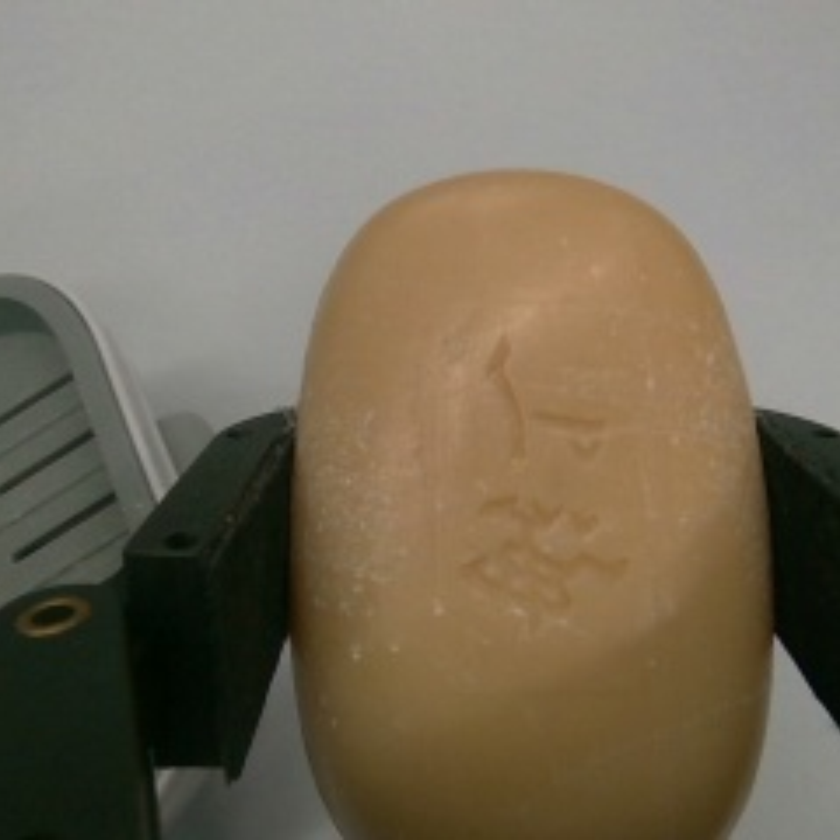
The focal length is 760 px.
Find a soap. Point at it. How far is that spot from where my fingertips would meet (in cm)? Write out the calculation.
Where the fingertips would meet: pixel (510, 463), depth ≈ 11.2 cm
Soap: pixel (530, 540), depth ≈ 7.3 cm
Ahead = object depth − fingertip depth = 7.3 − 11.2 = -3.9 cm
Right of the fingertips ≈ -0.2 cm
Down from the fingertips ≈ 0.5 cm
Total distance = √(ahead² + right² + down²) = √((-3.9)² + (-0.2)² + 0.5²) = 3.9 cm
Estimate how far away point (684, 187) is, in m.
0.246
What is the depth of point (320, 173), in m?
0.251
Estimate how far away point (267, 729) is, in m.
0.166
